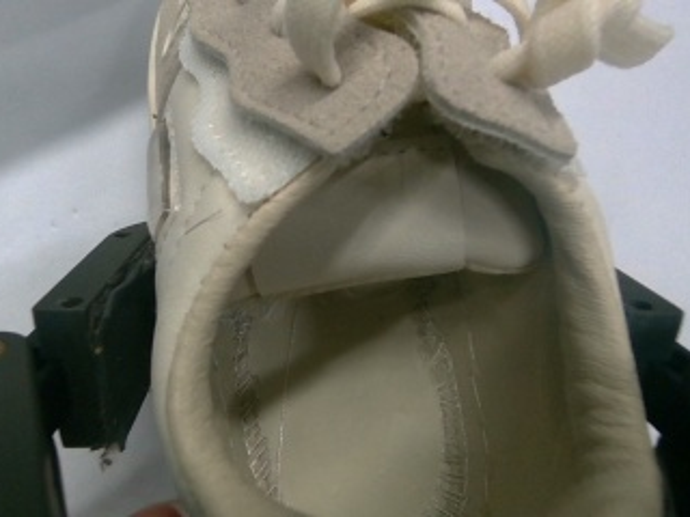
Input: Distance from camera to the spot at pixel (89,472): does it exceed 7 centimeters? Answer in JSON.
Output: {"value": true}
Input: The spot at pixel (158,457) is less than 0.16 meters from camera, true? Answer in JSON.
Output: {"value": true}
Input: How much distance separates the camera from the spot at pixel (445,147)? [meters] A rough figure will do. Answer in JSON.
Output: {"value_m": 0.07}
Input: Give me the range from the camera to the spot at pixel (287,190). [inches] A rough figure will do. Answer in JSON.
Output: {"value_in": 2}
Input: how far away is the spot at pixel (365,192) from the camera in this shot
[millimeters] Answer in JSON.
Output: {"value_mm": 68}
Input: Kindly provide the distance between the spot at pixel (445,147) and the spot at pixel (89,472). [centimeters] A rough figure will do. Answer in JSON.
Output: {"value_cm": 10}
